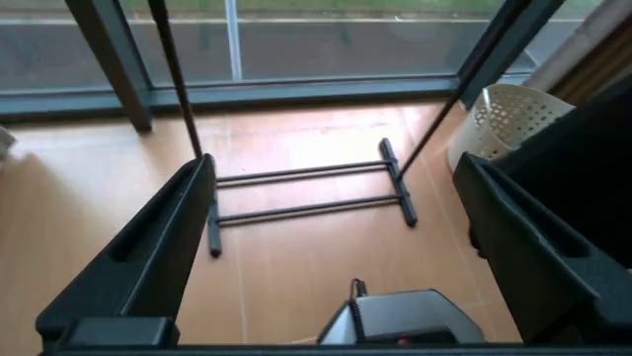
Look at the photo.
[request] Judging from the image, how far is the spot at (395, 257) from the spot at (371, 78) in metres? Answer in JSON.
[reply] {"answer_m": 0.848}
[request] Q: distance between the spot at (423, 294) and the spot at (392, 337) in metres? Answer in JSON.
[reply] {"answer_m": 0.154}
[request] Tell me the distance from the viewpoint to the spot at (340, 122). Use metres. Answer in JSON.
[reply] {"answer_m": 1.468}
